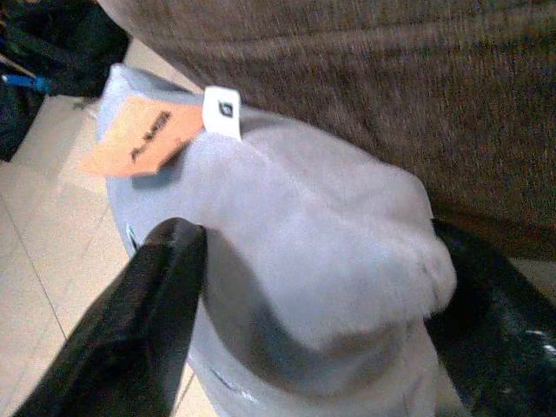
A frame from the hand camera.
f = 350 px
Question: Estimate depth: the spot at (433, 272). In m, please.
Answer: Approx. 0.06 metres.

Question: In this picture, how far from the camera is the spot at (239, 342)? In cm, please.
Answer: Approx. 9 centimetres.

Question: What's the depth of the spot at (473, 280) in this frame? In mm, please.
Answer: Approx. 67 millimetres.

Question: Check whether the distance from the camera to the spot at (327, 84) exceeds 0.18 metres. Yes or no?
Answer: No.

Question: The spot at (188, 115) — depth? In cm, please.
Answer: Approx. 14 centimetres.

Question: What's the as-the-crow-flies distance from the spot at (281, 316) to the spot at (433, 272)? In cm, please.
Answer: Approx. 3 centimetres.

